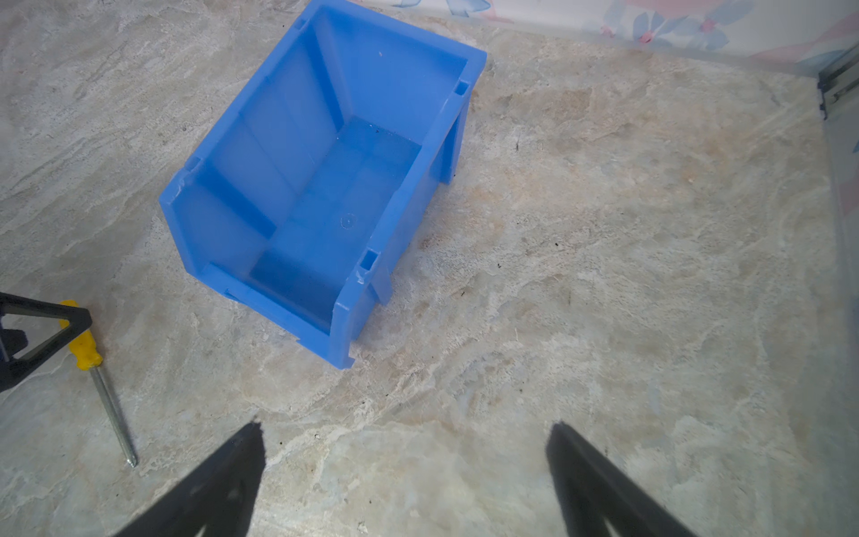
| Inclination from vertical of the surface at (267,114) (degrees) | 1 |
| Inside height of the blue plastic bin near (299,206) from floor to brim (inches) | 4 |
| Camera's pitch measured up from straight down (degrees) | 17 |
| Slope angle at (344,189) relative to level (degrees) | 1 |
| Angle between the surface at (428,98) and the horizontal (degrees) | 86 |
